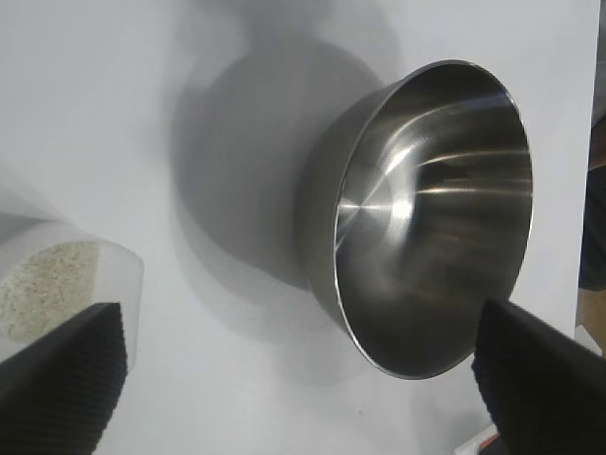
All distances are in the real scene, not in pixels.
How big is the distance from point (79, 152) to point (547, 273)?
52.9 centimetres

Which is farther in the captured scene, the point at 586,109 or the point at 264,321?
the point at 586,109

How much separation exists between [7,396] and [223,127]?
27.9 centimetres

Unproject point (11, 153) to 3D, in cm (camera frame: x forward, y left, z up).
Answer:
(27.0, 15.3, 3.9)

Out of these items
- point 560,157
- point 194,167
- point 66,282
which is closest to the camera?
point 66,282

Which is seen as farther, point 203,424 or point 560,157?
point 560,157

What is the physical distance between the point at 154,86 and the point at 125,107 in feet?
0.07

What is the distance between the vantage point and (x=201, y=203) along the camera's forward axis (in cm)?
34.1

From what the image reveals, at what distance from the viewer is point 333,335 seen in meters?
0.44

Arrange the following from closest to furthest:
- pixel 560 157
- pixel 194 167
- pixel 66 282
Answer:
pixel 66 282, pixel 194 167, pixel 560 157

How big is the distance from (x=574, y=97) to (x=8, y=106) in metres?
0.59

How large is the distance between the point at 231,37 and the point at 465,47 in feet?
0.79

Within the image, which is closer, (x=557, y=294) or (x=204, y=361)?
(x=204, y=361)

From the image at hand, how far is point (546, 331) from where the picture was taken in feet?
0.34

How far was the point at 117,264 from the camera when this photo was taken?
0.945ft

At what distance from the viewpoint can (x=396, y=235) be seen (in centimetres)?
44.0

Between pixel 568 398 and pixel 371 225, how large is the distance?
342 millimetres

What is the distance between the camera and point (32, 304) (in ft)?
0.82

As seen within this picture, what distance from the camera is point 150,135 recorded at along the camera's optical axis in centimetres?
31.4

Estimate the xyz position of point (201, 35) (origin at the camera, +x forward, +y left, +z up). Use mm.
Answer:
(328, 65, 124)

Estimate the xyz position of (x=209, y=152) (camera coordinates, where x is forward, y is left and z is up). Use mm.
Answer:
(340, 62, 50)

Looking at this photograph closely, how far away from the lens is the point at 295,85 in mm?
374

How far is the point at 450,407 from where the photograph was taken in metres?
0.56
